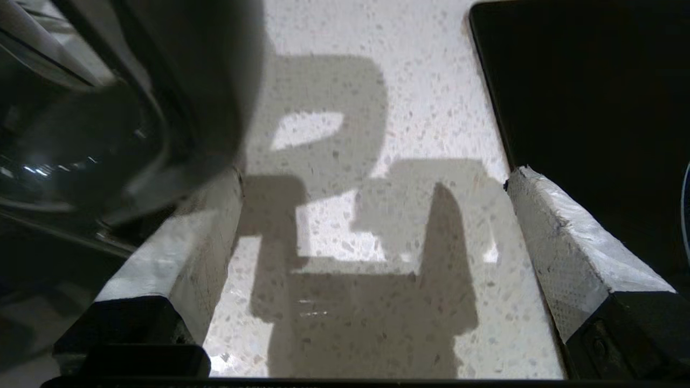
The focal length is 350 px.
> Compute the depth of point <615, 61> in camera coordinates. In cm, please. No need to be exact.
I'd say 19 centimeters.
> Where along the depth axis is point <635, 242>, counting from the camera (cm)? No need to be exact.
15 centimeters, roughly.
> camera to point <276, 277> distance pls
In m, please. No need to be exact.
Point <276, 277> sits about 0.16 meters away.
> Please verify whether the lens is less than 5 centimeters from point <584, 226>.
no
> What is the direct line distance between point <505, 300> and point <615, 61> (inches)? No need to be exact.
My estimate is 6 inches.
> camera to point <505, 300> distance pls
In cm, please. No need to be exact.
15 centimeters.
